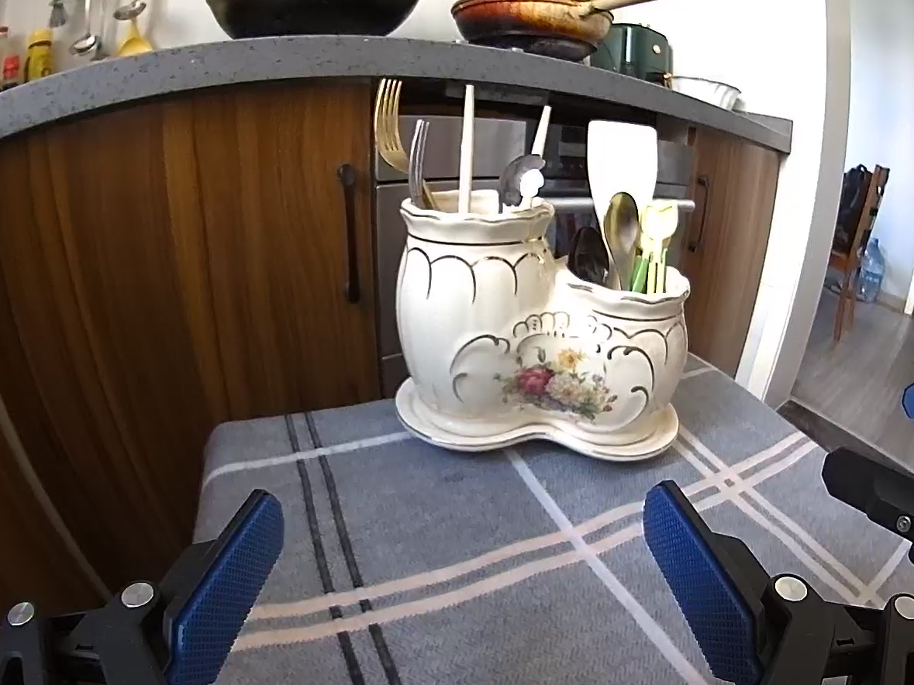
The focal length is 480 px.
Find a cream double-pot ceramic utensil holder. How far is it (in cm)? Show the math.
Position in the image: (514, 349)
Endpoints: (397, 314), (685, 333)
Size in pixels = sqrt((685 - 397)^2 + (333 - 314)^2) = 289 px
Real size ≈ 16.2 cm
Distance from the camera = focal length * real size / size in pixels = 480 * 16.2 / 289 = 26.9 cm
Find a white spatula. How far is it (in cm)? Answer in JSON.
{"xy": [622, 153], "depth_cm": 29.3}
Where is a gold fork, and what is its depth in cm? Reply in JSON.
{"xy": [389, 142], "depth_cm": 26.1}
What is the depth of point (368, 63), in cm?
39.1
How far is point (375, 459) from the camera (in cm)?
29.1
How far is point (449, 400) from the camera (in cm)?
27.1
